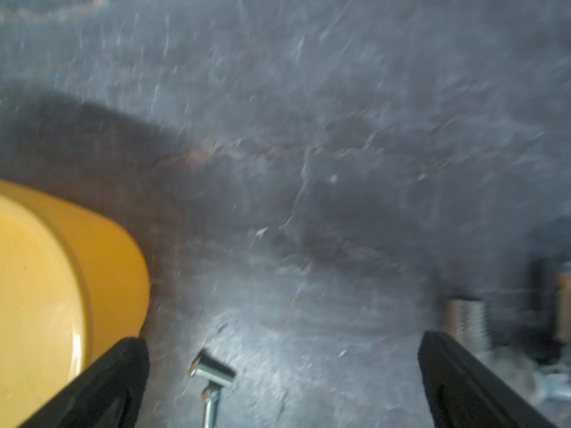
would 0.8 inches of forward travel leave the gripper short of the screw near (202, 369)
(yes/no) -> yes
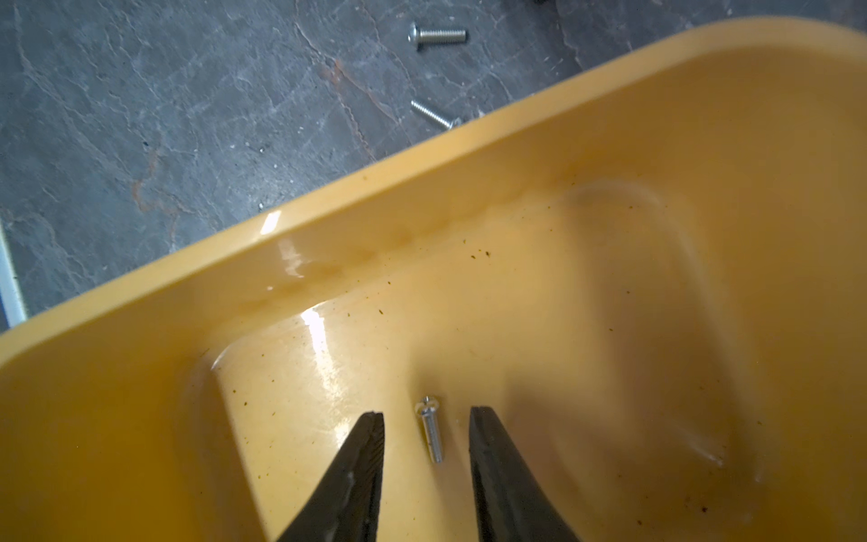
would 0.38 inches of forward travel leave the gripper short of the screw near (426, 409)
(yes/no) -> yes
